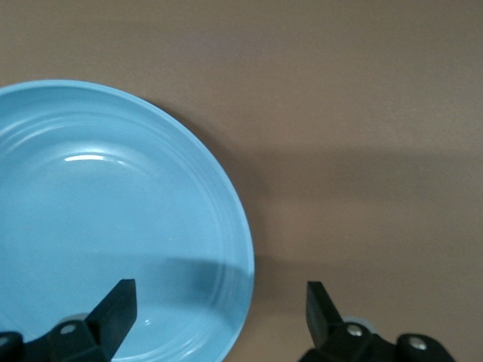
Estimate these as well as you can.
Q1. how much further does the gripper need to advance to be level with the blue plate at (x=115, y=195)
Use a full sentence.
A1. The gripper's remaining advance to be level with the blue plate at (x=115, y=195) is 16 mm.

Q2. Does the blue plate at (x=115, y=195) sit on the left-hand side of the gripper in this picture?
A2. yes

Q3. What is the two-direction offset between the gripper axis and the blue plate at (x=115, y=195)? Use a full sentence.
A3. To line the gripper up with the blue plate at (x=115, y=195) in its own frame, it should move 65 mm left and 50 mm up.

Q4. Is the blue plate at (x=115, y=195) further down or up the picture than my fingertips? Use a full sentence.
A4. In the picture, the blue plate at (x=115, y=195) appears further up.

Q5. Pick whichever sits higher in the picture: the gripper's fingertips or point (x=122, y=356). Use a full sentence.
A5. In the picture, the gripper's fingertips appear higher than point (x=122, y=356).

